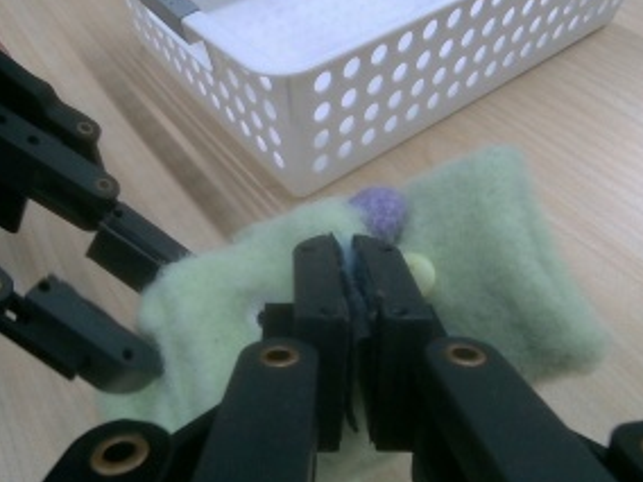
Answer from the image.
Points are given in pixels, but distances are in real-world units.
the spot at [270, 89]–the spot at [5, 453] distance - 17.4 cm
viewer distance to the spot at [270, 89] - 19.9 cm
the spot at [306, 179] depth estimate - 24.0 cm
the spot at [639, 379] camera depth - 19.7 cm
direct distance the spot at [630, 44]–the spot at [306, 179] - 24.6 cm
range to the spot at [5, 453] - 17.9 cm
